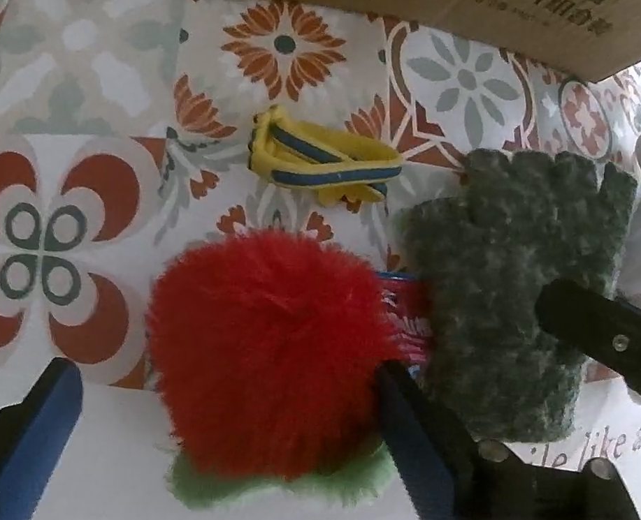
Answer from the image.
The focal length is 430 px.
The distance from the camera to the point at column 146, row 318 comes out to 6.0 inches.
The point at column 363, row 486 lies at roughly 4.2 inches from the camera.
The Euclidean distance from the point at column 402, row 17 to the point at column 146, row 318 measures 7.1 inches.
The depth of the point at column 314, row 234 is 6.7 inches.
